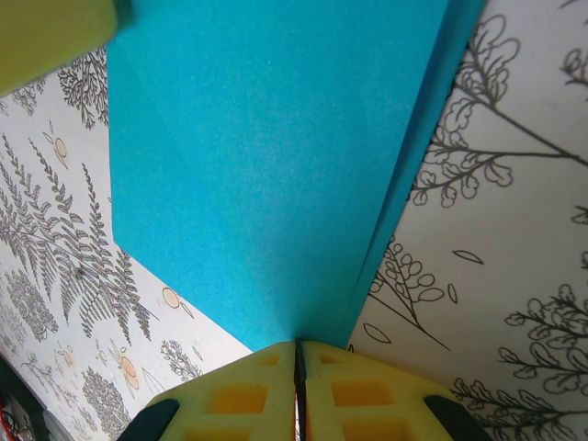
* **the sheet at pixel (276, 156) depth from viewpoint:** 7.7 centimeters
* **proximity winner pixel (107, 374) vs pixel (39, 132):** Pixel (39, 132)
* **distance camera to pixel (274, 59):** 7.0 centimeters
